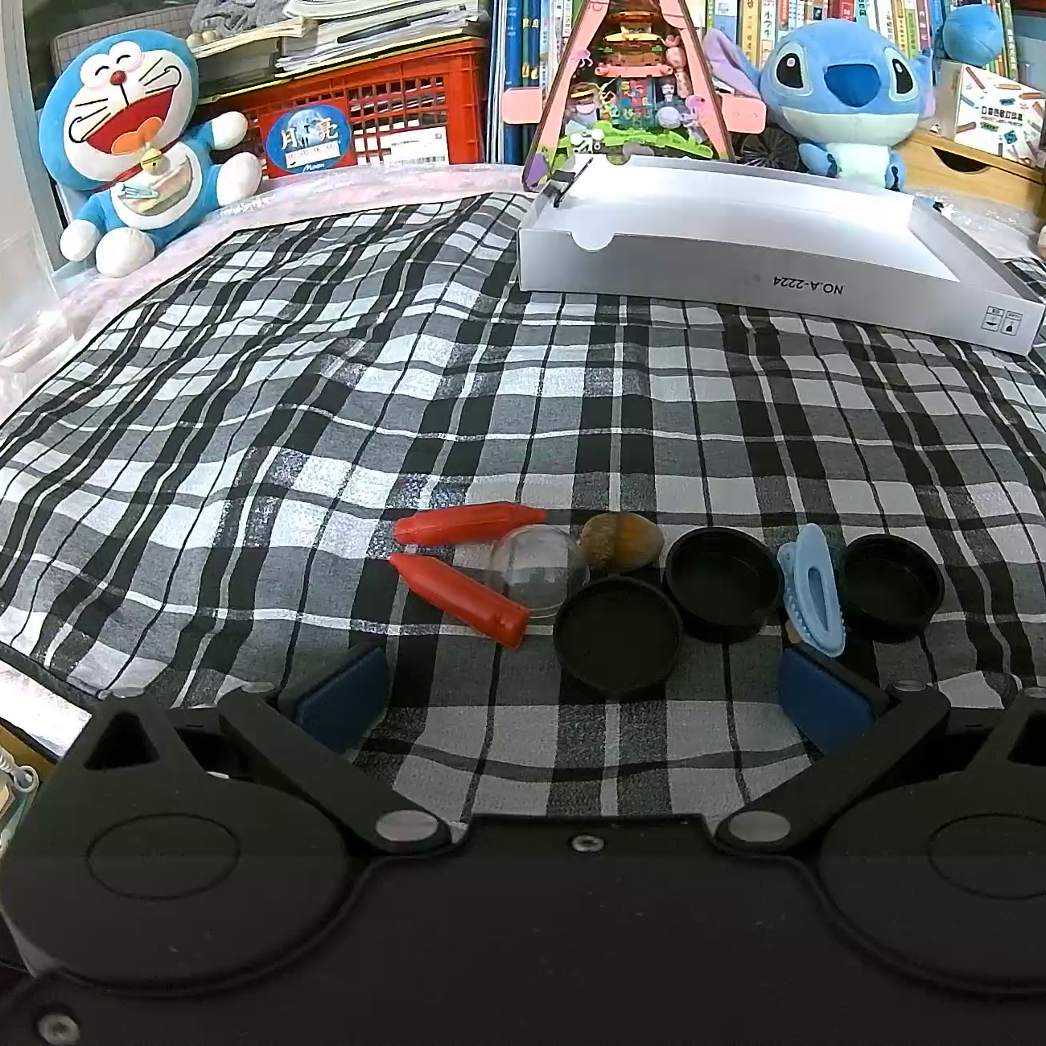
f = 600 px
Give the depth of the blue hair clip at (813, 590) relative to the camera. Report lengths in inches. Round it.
6 inches.
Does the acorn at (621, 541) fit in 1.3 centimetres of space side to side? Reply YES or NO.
NO.
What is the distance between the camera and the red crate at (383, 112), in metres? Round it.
0.49 metres.
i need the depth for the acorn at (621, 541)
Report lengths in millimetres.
169 millimetres.
